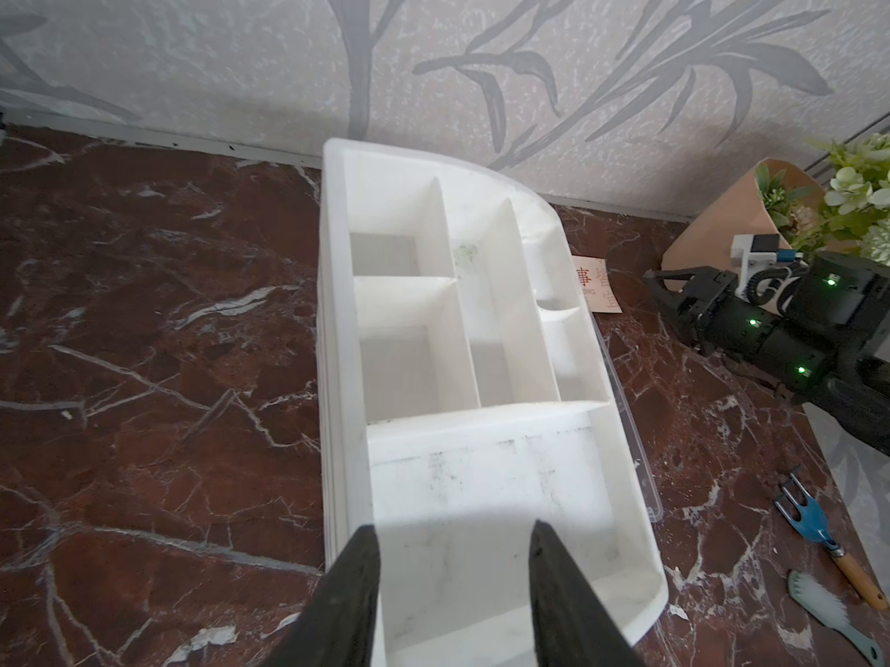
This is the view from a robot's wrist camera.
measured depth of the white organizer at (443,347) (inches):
8.1
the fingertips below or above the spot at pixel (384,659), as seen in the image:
above
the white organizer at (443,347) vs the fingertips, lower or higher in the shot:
higher
